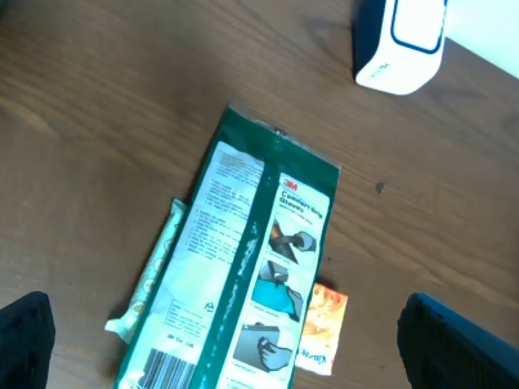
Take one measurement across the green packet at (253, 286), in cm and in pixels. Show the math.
True size ≈ 12.9 cm
Edge pixels: (172, 253), (306, 308)
Size in pixels = sqrt((306 - 172)^2 + (308 - 253)^2) = 145 px
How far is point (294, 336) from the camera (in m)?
0.352
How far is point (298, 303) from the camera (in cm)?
36.6
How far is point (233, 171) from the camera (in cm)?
39.8
